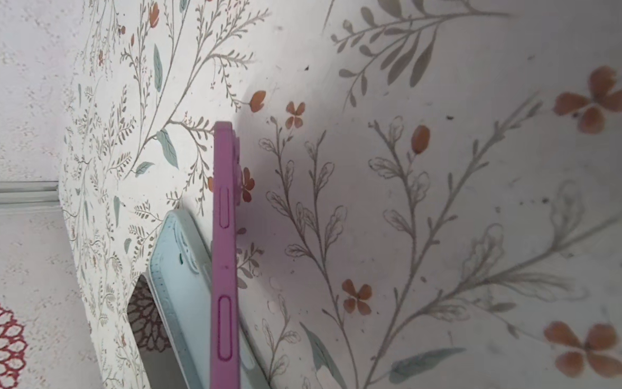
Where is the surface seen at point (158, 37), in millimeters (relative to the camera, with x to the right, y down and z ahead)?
(-109, -104, 243)

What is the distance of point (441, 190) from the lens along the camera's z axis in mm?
119

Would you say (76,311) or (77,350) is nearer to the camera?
(77,350)

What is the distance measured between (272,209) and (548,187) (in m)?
0.102

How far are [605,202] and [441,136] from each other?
39mm

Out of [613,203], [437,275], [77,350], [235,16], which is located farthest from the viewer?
[77,350]

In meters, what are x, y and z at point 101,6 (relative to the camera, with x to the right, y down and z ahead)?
(-0.203, -0.172, 0.324)

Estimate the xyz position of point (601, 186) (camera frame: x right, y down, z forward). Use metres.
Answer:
(0.062, -0.001, 0.097)

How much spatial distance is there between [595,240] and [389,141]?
0.186ft

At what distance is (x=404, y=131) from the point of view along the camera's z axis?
127 millimetres

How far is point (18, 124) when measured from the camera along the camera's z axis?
42.6 centimetres

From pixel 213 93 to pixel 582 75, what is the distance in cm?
15.8

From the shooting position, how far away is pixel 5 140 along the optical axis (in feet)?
1.410

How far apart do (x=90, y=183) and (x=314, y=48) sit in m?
0.375

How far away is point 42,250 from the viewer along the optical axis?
1.692 ft

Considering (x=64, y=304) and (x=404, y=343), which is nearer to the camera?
(x=404, y=343)

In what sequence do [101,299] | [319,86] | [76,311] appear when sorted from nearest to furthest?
[319,86] → [101,299] → [76,311]

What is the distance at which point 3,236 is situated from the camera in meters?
0.491

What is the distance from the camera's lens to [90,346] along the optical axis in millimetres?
482

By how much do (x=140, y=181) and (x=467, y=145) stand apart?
25.4 cm

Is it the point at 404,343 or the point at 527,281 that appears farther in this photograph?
the point at 404,343

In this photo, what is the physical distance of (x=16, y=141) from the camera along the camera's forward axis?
1.447 feet

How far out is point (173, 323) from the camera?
0.803 ft
